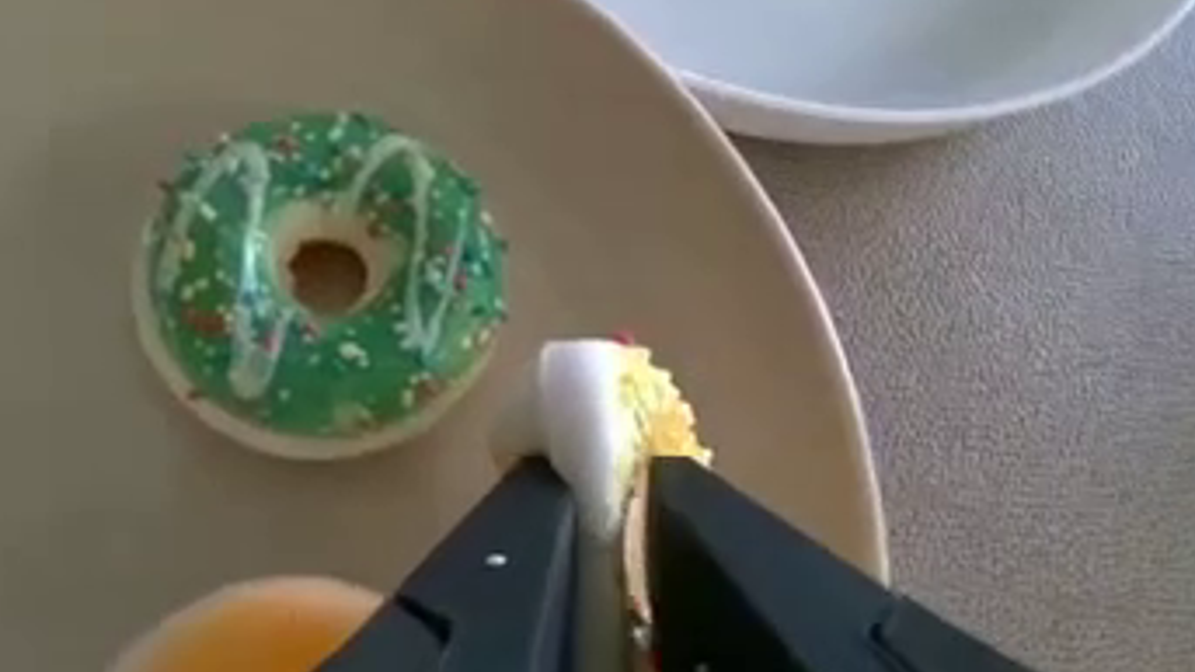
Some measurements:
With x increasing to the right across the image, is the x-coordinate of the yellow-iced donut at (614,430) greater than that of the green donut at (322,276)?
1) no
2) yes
2
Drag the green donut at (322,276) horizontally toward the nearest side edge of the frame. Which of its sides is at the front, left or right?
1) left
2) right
1
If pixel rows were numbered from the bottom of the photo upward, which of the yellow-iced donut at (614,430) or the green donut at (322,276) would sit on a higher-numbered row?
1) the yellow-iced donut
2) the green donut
2
